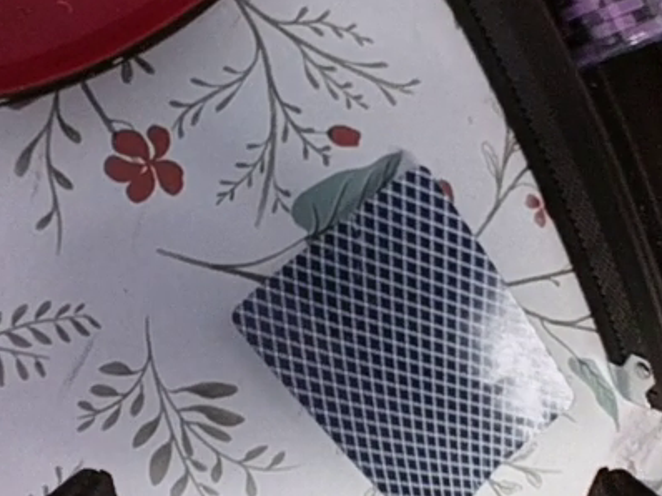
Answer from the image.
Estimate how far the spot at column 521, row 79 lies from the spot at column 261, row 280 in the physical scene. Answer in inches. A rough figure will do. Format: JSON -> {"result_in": 3}
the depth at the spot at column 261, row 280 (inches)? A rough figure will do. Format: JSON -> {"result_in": 5}
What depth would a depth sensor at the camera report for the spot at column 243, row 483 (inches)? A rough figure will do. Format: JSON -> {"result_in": 5}
